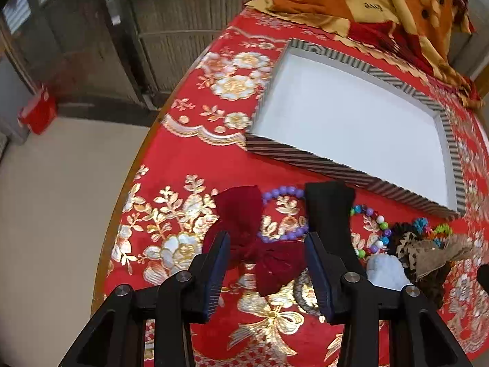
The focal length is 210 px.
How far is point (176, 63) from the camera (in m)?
0.898
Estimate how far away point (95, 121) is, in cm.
117.2
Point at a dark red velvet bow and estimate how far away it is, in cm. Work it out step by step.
Position in the image: (279, 262)
Opposite edges: (214, 200), (283, 284)
Size in pixels = √((283 - 214)² + (284 - 200)²) = 109 px
True size ≈ 10.1 cm
Depth = focal length · true size / size in pixels = 210 · 10.1 / 109 = 19.5 cm
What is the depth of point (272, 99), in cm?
27.3
